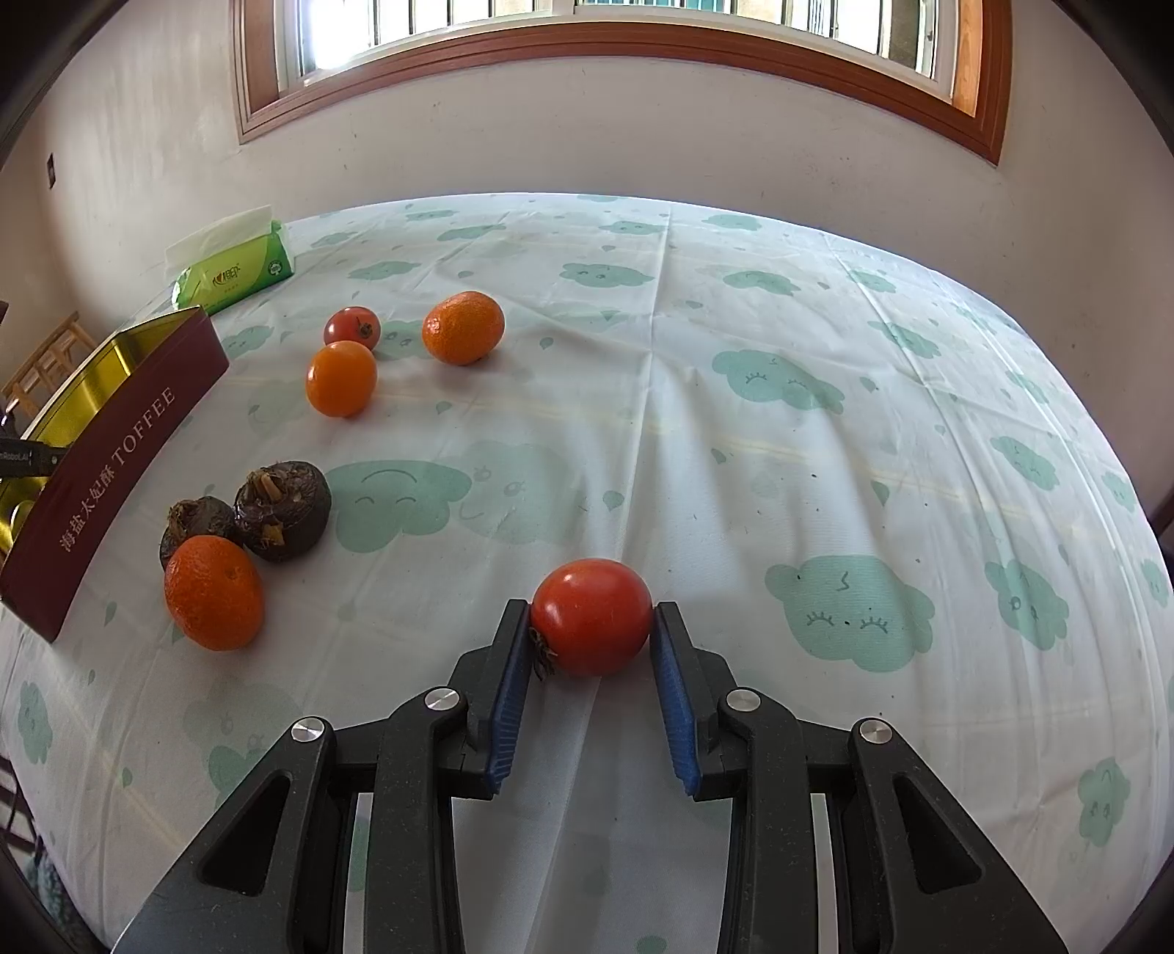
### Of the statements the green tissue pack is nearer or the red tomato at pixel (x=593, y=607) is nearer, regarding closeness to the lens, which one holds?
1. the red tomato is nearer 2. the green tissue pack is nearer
1.

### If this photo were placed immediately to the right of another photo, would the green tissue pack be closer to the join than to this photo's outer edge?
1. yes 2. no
1.

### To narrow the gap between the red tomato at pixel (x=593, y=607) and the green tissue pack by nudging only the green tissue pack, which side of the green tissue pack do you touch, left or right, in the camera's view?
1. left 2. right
1.

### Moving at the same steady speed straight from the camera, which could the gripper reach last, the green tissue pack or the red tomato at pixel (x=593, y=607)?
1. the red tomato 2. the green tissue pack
2.

